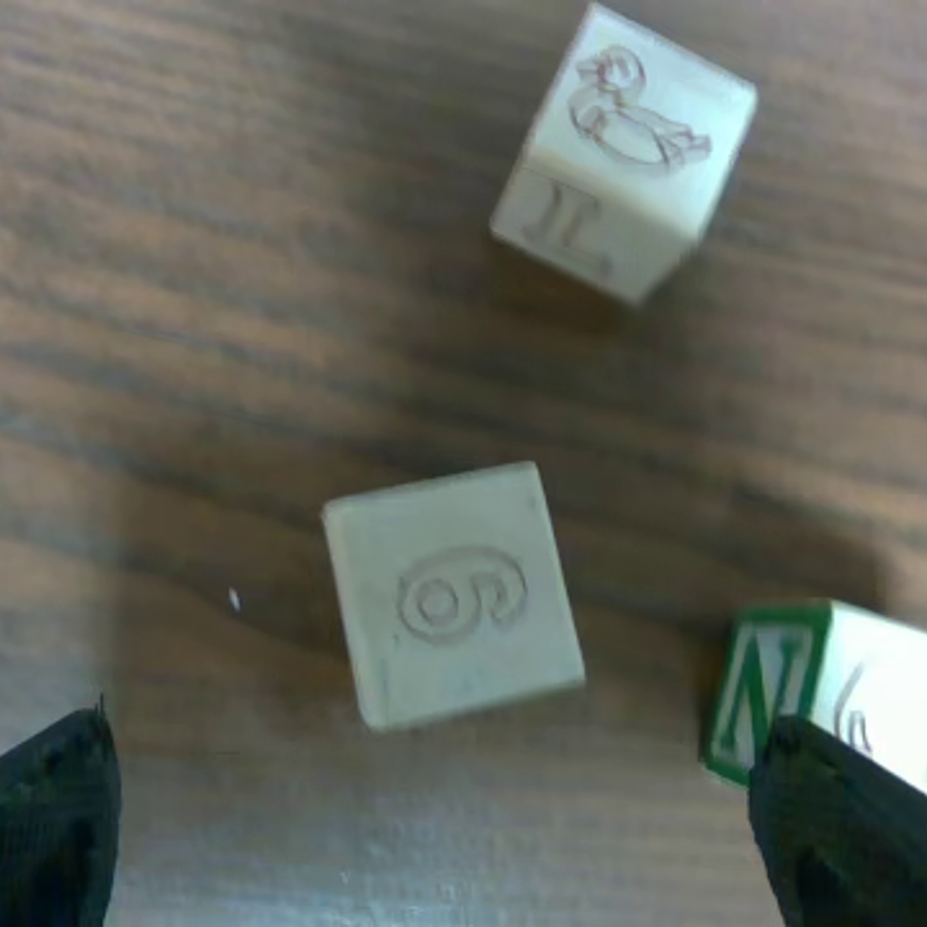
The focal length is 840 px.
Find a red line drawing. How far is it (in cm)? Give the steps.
Pixel: (652, 142)
Endpoints: (580, 63), (673, 170)
Size in pixels = √((673 - 580)² + (170 - 63)²) = 142 px
Actual size ≈ 2.2 cm
Depth = focal length · actual size / size in pixels = 840 · 2.2 / 142 = 13.0 cm
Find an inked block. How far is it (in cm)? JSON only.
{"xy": [899, 691], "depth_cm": 11.9}
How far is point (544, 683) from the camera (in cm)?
11.1
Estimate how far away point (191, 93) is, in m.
0.151
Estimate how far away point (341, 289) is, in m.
0.149
